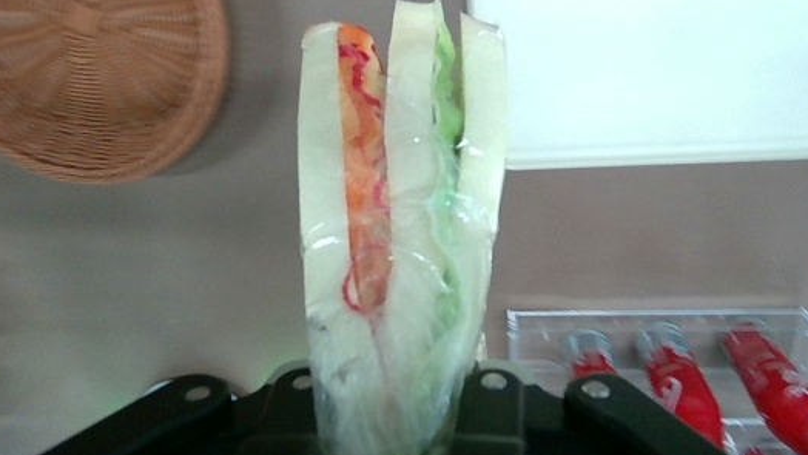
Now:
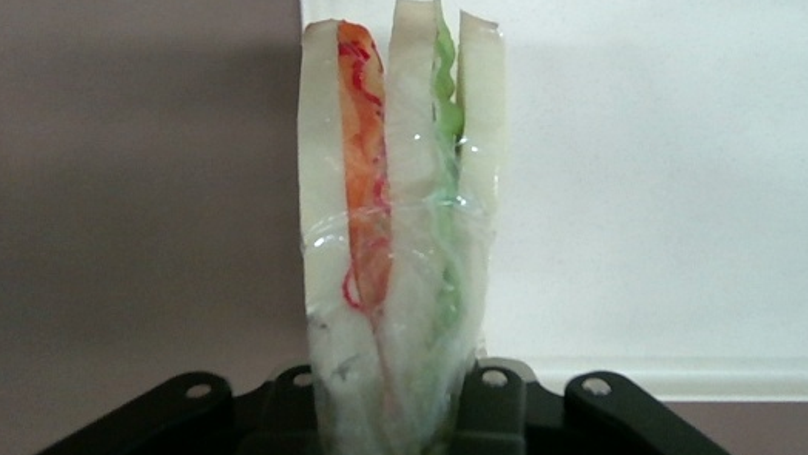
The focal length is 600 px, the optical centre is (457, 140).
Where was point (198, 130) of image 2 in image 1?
hidden
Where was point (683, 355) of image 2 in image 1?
[669, 140]
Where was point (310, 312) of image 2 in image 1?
on the gripper
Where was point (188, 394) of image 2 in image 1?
on the gripper
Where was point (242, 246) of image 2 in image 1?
hidden
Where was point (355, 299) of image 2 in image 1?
moved
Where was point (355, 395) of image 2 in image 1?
moved
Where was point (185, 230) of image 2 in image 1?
hidden
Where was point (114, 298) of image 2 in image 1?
hidden
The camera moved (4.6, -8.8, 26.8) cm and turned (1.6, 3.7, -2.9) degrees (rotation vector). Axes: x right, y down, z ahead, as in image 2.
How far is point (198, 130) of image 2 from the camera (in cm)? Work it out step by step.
Match in image 1: hidden, so can't triangulate
Depth ≈ 28.1 cm
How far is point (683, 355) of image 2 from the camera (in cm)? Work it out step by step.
Match in image 1: (669, 140)
Lens distortion: small
With the camera's turn undone = (669, 140) rotated by (-1.6, -3.7, 2.9) degrees = (626, 166)
Parallax in y = 166 - 355 = -189 px
Pixels from centre = 166 - 140 = 26 px
Depth = (focal length × move down - pixels from centre × move ahead) / parallax = (600 × (-8.8) - 26 × 26.8) / (-189) = (-5280 - 696.8) / (-189) = -5976.8 / (-189) = 31.6 cm
